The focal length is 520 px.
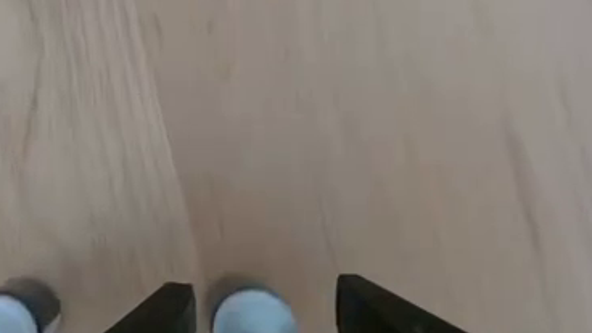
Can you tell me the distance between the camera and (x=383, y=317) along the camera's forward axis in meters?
0.083

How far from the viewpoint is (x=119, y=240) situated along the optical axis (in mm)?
127

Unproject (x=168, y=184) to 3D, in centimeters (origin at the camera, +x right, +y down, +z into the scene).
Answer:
(-3.3, 0.5, 13.1)

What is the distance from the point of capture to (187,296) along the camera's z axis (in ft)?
0.287

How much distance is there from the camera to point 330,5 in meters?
0.144

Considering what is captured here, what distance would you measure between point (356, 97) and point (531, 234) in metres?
0.060

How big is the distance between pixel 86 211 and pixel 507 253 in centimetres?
11.2

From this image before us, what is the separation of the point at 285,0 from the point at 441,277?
0.084m

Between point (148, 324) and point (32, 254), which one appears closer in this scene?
point (148, 324)

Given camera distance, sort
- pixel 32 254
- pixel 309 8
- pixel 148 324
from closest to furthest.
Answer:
pixel 148 324 < pixel 32 254 < pixel 309 8

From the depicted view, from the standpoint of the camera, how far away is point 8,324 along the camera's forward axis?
87 mm

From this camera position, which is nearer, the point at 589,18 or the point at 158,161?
the point at 158,161

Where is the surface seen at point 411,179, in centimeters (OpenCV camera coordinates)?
(3.0, 0.4, 14.5)

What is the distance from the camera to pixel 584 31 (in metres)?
0.156

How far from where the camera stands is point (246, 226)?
13.4 centimetres

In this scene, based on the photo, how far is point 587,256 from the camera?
15.0cm

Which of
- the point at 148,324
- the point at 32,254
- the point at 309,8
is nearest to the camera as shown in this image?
the point at 148,324

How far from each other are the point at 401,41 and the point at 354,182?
1.59 inches

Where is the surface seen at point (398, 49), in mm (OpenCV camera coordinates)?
(27, -31, 147)

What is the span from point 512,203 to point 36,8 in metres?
0.135

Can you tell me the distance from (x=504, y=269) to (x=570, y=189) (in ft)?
0.093

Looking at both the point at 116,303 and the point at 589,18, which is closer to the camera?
the point at 116,303

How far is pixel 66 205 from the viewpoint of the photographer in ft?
0.408
